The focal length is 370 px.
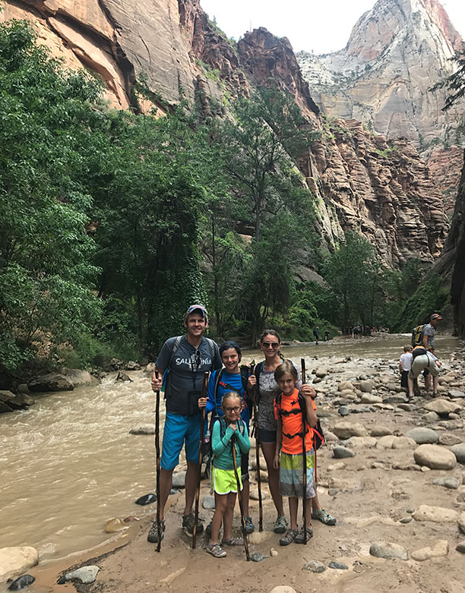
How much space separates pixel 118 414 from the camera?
25.2ft

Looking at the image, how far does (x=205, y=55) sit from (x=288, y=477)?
61599mm

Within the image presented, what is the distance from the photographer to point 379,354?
17.2 m

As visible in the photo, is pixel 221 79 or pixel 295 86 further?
pixel 295 86

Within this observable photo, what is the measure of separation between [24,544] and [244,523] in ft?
6.34

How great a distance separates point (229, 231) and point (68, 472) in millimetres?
23658

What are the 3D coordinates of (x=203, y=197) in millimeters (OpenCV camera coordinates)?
(-1408, -4753, 17797)

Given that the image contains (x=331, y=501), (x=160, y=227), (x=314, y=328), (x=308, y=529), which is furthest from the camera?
(x=314, y=328)

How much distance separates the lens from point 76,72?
26719mm

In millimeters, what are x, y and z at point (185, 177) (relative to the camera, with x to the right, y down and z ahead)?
(-2146, -5392, 16719)

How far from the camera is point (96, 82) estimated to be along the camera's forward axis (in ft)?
71.7

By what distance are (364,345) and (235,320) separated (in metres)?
8.82

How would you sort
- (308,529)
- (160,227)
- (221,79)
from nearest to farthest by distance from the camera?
1. (308,529)
2. (160,227)
3. (221,79)

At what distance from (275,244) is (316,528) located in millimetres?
22406

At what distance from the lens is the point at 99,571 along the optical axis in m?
2.59

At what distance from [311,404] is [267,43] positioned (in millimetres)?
87215

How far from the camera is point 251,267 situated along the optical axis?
24.3 m

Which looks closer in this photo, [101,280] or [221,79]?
[101,280]

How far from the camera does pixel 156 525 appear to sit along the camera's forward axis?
299 cm

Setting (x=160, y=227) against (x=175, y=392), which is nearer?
(x=175, y=392)

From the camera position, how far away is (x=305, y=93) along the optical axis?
73.2 metres

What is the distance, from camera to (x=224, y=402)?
2.93 m

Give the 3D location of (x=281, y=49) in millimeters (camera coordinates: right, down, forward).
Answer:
(9358, -47151, 70625)
